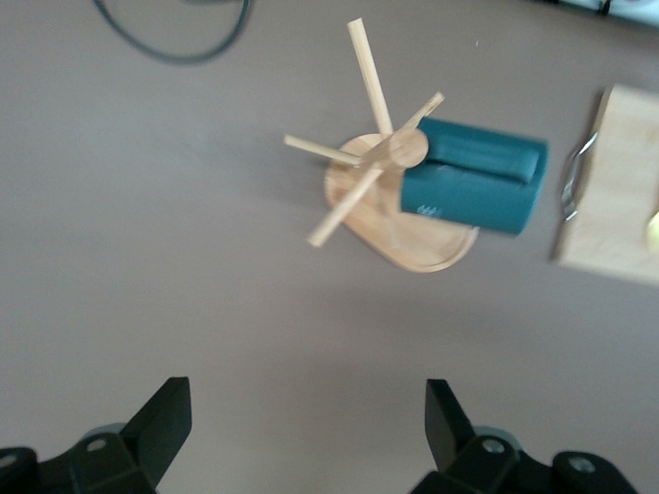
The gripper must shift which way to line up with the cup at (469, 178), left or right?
right
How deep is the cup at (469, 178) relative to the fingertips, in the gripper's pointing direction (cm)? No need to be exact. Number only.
13
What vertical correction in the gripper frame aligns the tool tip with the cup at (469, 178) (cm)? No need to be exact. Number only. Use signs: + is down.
-10
